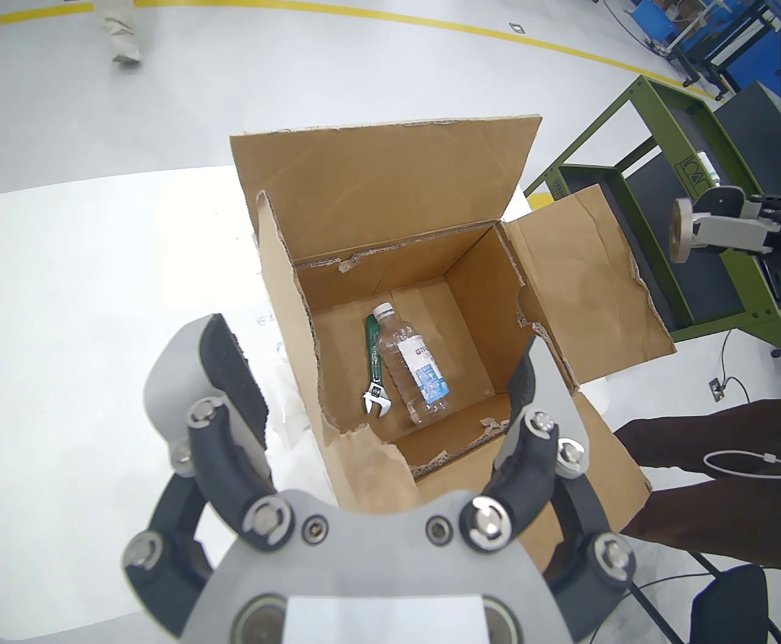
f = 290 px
Compute the depth of the green metal cart near <671, 153> in camera coordinates. In centimeters, please.
Estimated at 64.4 centimetres.
How far into the scene is the bottle near <415, 372>, counting from the camera? In centimeters, please.
The bottle near <415, 372> sits about 39.7 centimetres away.
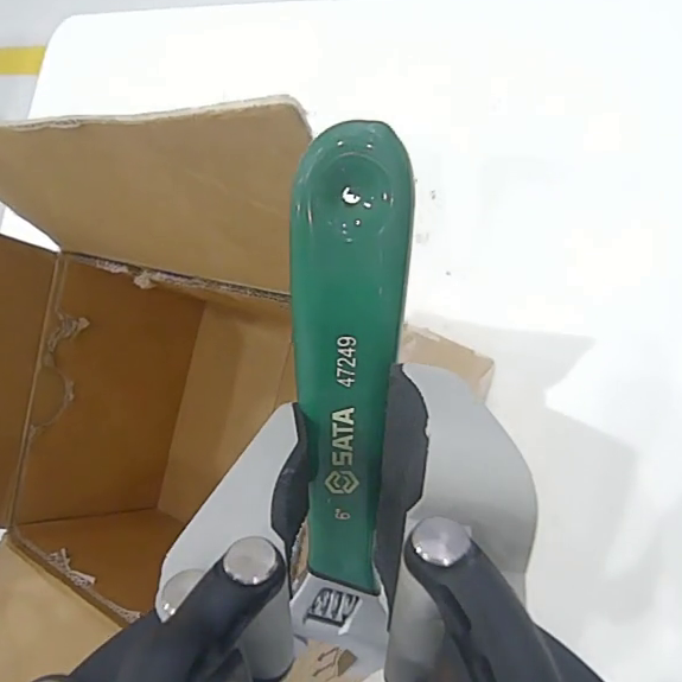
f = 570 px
Compute the depth of the wrench near <352, 284> in camera coordinates. In centimeters, please.
Estimated at 10.0 centimetres.
